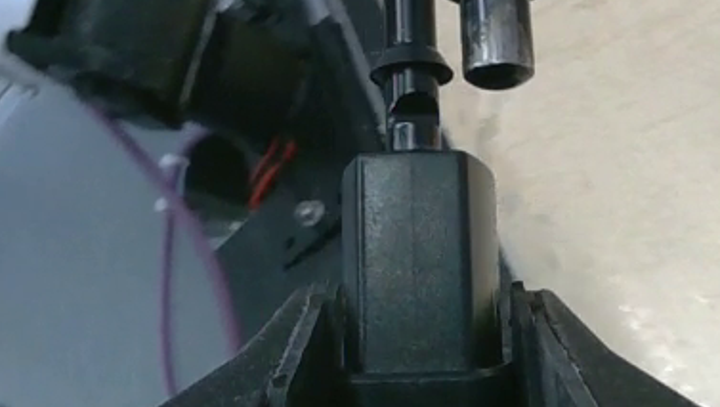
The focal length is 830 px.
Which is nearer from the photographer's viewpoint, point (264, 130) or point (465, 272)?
point (465, 272)

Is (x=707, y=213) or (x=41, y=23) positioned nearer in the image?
(x=707, y=213)

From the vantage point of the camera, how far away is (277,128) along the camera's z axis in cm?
46.0

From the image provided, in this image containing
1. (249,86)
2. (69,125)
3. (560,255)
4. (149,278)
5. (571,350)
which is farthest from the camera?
(69,125)

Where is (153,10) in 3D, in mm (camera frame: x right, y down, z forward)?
(-92, -87, 379)

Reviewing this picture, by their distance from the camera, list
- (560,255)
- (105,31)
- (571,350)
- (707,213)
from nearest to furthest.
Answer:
(571,350), (707,213), (560,255), (105,31)

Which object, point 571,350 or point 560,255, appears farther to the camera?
point 560,255

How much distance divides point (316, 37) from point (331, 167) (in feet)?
0.290

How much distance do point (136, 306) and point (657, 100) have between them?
361 millimetres

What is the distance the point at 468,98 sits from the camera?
39.6cm

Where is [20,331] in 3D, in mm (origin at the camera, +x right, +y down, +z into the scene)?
(-252, 94, 656)

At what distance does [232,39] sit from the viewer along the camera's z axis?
0.427 meters

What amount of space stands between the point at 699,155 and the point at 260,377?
9.94 inches

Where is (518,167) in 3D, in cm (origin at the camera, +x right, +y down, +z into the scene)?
(7.1, -1.6, 36.5)

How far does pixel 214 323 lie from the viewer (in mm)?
483

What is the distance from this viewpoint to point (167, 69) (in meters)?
0.384

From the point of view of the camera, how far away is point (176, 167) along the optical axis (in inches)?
21.35

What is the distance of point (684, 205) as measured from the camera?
0.304 metres

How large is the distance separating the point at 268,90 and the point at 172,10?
3.02 inches

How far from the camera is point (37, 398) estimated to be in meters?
0.610

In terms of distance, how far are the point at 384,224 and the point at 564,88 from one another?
0.256 m

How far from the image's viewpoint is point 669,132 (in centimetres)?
31.5

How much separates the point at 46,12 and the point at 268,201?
152mm
